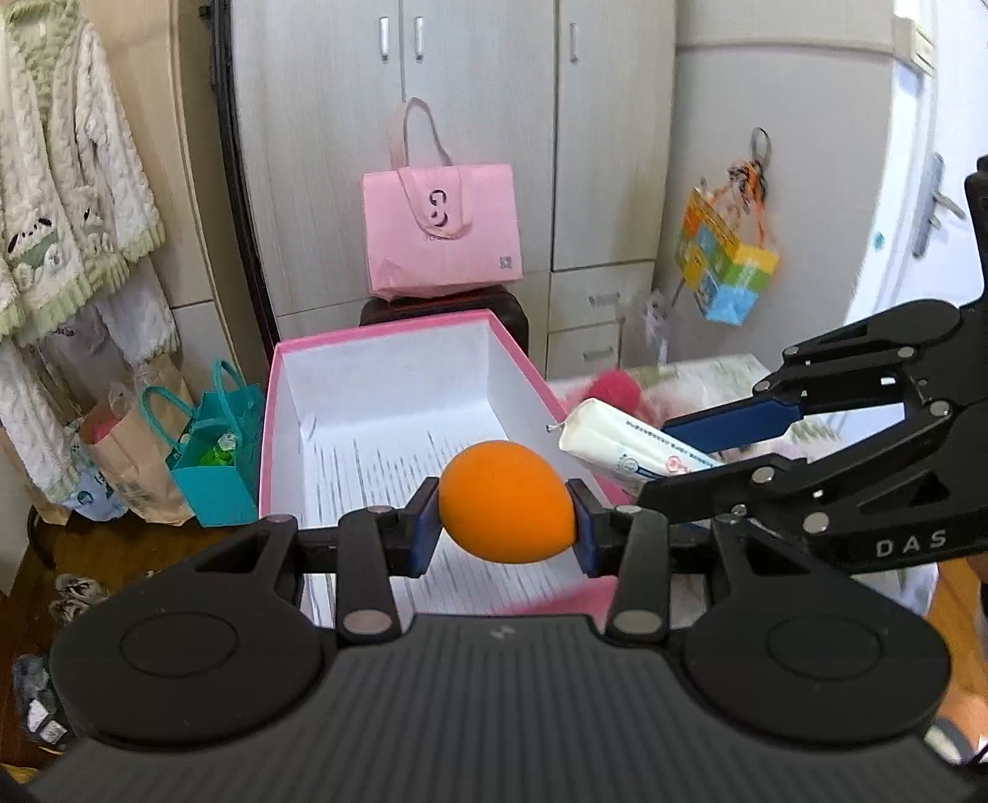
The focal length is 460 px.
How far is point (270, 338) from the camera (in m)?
1.07
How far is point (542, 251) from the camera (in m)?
1.15
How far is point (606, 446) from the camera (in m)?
0.15
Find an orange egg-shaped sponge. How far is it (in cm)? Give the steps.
Location: (506, 506)
Edge pixels: (439, 505), (571, 499)
Size in the image = sqrt((571 - 439)**2 + (505 - 499)**2) = 132 px
Actual size ~ 3.8 cm
Distance = focal length * actual size / size in the image = 460 * 3.8 / 132 = 13.2 cm
